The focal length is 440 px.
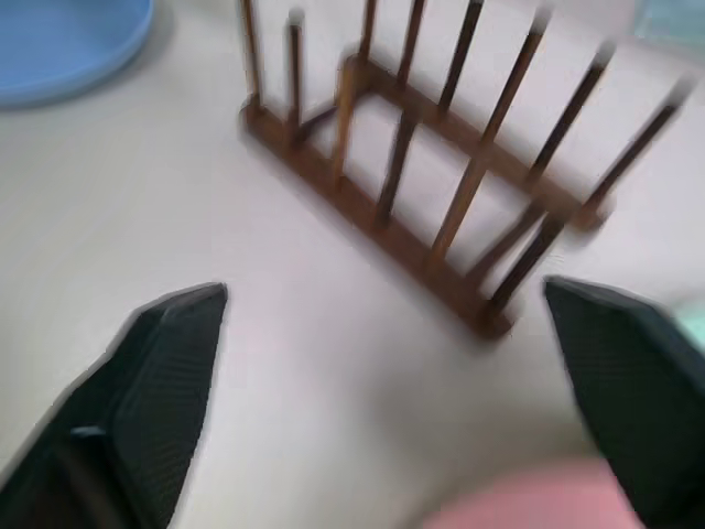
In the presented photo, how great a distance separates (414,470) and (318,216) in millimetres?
150

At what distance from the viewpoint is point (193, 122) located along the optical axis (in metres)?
0.301

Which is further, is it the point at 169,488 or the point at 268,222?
the point at 268,222

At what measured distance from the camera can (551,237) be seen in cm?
19.7

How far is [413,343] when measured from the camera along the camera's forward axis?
22.7 centimetres

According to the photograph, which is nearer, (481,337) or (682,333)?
(682,333)

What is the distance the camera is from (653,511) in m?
0.067

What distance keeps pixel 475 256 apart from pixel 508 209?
44 mm

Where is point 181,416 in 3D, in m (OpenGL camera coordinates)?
(-0.028, -0.026, -0.073)

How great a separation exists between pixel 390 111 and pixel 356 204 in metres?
0.104

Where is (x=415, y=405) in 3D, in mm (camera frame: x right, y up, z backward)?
(34, -69, -210)

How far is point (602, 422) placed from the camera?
79 millimetres

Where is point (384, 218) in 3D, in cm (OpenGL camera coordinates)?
(2.2, 2.5, -24.0)

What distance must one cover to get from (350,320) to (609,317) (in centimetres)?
16.2

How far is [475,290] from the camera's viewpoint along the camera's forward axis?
0.755 ft

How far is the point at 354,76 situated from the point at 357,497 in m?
0.194

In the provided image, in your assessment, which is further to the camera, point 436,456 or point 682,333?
point 436,456

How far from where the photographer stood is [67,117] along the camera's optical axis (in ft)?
0.965

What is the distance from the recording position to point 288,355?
0.218 metres

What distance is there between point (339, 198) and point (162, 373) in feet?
0.632

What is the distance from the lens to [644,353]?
6.8cm
